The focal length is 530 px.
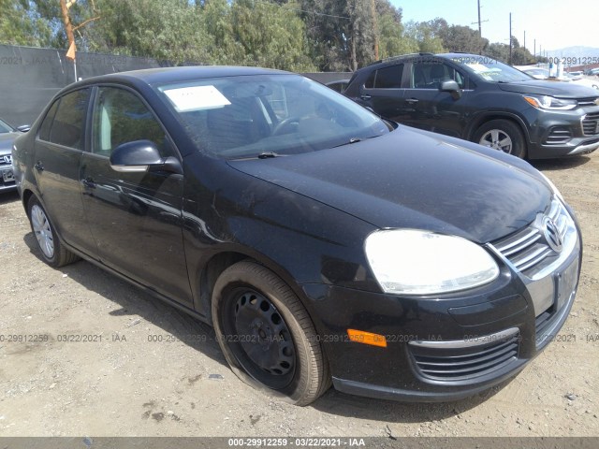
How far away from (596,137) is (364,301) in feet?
20.6

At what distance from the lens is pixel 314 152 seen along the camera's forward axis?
299 cm

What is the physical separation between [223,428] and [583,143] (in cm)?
628

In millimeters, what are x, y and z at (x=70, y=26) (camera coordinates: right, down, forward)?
(-8135, -7037, 18781)

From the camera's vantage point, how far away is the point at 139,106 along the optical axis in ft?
10.6

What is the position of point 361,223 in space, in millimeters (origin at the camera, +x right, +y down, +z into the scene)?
(263, -6, 2234)

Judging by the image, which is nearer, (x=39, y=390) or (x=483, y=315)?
(x=483, y=315)

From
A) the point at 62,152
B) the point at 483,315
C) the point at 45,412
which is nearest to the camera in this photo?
the point at 483,315

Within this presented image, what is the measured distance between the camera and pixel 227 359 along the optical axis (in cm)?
293

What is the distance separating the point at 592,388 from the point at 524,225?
96 centimetres

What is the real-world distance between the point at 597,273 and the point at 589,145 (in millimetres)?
3747

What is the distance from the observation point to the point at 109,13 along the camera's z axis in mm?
28422

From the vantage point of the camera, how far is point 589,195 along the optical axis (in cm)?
580

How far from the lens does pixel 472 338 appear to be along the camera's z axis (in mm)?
2156

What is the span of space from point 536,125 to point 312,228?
18.0 feet

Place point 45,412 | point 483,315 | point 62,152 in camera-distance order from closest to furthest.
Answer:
point 483,315, point 45,412, point 62,152

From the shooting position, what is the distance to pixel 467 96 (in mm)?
7332

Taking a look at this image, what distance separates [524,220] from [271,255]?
1.18 metres

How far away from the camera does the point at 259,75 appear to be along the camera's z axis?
3695 millimetres

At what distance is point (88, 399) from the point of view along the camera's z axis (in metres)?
2.85

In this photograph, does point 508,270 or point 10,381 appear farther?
point 10,381

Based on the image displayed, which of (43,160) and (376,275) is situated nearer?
(376,275)

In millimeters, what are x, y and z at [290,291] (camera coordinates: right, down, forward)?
(-40, 302, 2383)
